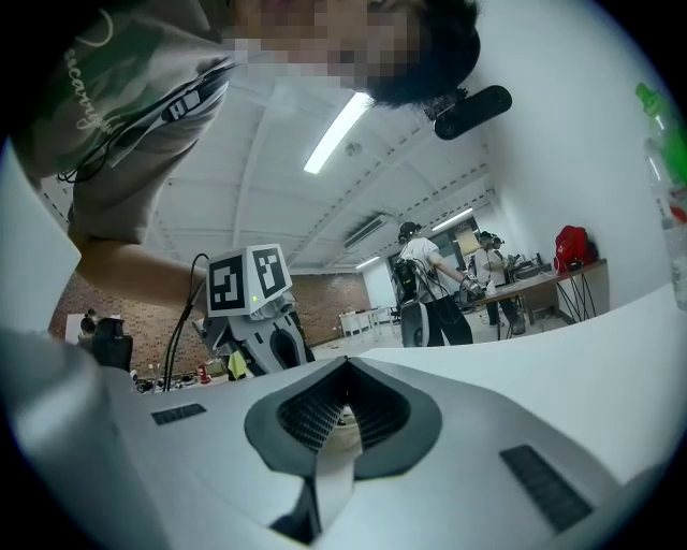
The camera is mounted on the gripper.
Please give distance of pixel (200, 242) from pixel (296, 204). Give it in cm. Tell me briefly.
The straight-line distance between pixel (200, 242) and pixel (296, 204) is 224.4 cm.

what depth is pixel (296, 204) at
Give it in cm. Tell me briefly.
From the viewpoint of this photo, pixel (296, 204) is 270.7 cm away.

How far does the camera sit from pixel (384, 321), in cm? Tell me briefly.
Pixel (384, 321) is at a depth of 457.8 cm.

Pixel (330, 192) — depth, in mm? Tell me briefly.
Relative to the camera, pixel (330, 192) sits at a depth of 2648 mm.

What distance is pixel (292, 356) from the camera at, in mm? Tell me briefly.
In this image, the depth of pixel (292, 356) is roughly 197 mm.

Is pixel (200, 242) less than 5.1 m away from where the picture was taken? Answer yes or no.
Yes.

